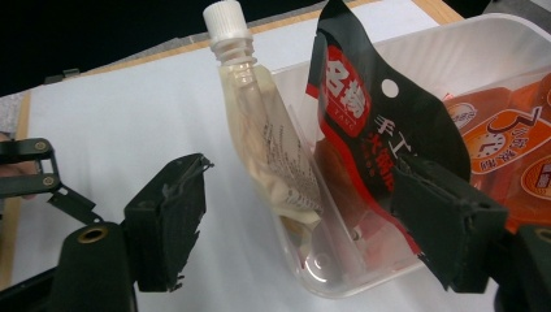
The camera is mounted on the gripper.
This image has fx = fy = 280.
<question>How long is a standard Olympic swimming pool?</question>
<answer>50 metres</answer>
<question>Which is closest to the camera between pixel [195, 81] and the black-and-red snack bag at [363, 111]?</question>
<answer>Of the two, pixel [195, 81] and the black-and-red snack bag at [363, 111], the one nearest the camera is the black-and-red snack bag at [363, 111].</answer>
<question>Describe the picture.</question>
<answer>Dark gripper jaws reach toward a clear plastic bin holding a pale capped pouch and colourful food packets, on a white surface.</answer>
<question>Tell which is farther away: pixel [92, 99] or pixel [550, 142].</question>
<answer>Comparing how far pixel [92, 99] and pixel [550, 142] are from the camera, the farther is pixel [92, 99].</answer>
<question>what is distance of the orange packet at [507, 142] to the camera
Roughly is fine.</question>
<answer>The distance between the lens and the orange packet at [507, 142] is 18 cm.</answer>
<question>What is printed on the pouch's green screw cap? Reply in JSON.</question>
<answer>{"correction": "The pouch's screw cap is white, not green, and no print can be seen on it."}</answer>
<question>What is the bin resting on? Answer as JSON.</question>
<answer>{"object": "bin", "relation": "on", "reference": "white surface"}</answer>
